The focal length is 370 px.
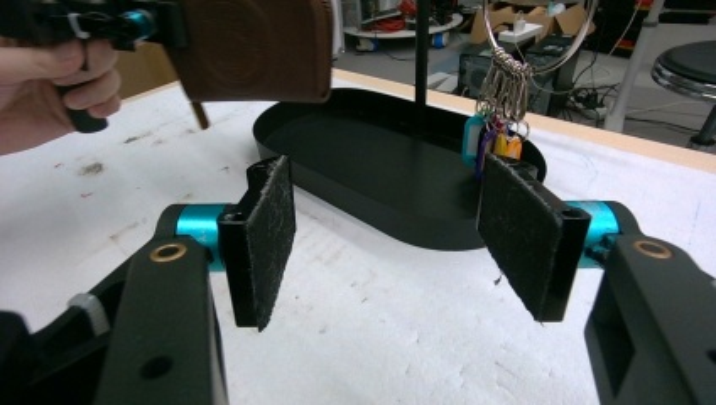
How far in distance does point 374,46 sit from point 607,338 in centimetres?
301.9

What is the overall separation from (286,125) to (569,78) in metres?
1.631

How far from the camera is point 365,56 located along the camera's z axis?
2699mm

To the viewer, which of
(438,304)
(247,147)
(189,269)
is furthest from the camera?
(247,147)

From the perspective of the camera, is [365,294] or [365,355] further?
[365,294]

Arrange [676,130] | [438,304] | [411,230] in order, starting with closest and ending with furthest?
[438,304], [411,230], [676,130]

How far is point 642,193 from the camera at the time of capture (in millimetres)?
293

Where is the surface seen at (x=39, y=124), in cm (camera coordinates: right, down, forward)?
(-24.3, -6.1, 27.8)

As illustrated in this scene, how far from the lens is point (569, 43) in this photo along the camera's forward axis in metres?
1.532

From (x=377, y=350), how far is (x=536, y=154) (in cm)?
20.5

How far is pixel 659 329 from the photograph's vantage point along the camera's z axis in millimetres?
53

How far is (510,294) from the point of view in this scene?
22.8 cm

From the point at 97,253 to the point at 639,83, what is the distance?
2.388m

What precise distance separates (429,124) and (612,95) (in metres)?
1.853

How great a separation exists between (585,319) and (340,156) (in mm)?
251

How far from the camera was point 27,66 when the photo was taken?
0.720 ft

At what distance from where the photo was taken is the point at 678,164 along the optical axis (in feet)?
1.108

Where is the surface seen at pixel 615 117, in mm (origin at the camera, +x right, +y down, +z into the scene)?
(1083, -361, 1522)

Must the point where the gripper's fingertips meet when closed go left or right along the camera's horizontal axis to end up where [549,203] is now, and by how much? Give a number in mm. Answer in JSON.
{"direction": "right", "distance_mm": 33}

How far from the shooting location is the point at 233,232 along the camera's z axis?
0.250ft

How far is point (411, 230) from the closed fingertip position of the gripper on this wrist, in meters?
0.151

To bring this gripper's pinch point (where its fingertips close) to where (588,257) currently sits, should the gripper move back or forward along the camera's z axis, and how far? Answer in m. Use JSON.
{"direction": "back", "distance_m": 0.030}

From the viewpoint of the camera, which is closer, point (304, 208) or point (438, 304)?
point (438, 304)

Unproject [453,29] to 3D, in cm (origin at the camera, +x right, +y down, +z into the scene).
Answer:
(75.5, -136.2, 285.7)

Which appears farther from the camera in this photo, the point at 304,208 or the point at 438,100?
the point at 438,100

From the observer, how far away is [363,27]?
111.62 inches

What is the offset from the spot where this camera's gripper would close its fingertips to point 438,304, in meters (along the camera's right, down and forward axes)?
(0.041, 0.055, 0.115)
